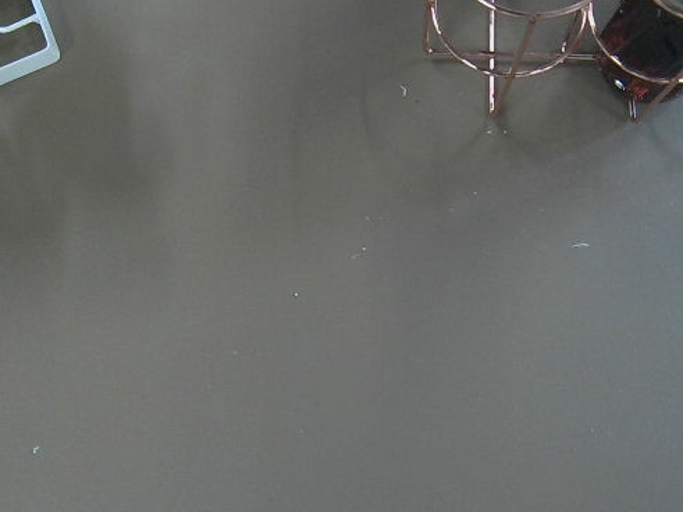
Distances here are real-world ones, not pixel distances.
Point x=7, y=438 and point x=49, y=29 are 25.7 centimeters apart.
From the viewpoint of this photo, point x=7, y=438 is 38.4 centimeters away.
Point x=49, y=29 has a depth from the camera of 43.1 centimeters.
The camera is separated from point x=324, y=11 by 42.7 centimeters.
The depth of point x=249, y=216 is 40.2 centimeters.
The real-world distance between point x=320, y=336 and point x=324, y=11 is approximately 21.2 centimeters.
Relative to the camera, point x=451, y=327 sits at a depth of 37.9 centimeters.
